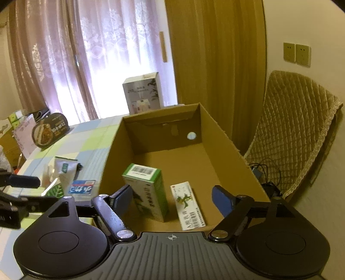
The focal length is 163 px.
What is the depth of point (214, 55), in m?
0.636
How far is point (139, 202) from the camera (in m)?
0.274
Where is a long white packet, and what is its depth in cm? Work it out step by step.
Pixel: (187, 207)
Opposite edges: (176, 209), (197, 203)
Size in pixels = sqrt((197 - 176)**2 + (209 - 203)**2) = 22 px
Real size ~ 3.9 cm
Depth = focal length * real size / size in pixels = 163 * 3.9 / 22 = 28.9 cm
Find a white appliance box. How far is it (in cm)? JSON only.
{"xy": [142, 92], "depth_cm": 57.4}
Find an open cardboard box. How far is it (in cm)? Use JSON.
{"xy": [217, 137], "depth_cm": 31.7}
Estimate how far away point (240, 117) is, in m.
0.839
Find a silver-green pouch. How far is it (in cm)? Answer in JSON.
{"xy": [64, 170], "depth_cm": 39.3}
